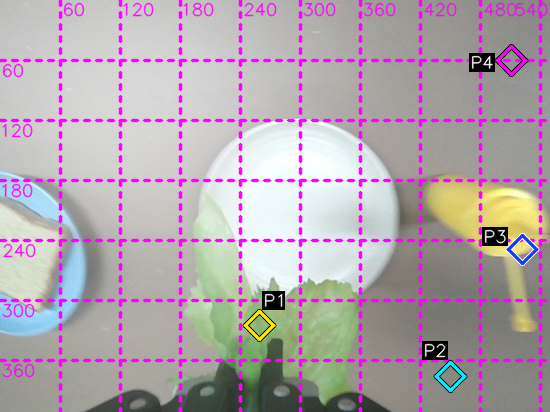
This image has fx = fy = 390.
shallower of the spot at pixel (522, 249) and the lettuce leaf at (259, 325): The lettuce leaf at (259, 325)
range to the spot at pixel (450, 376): 43 centimetres
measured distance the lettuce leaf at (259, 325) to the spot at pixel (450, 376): 38 centimetres
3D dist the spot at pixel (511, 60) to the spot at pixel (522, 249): 21 centimetres
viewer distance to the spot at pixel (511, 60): 37 centimetres
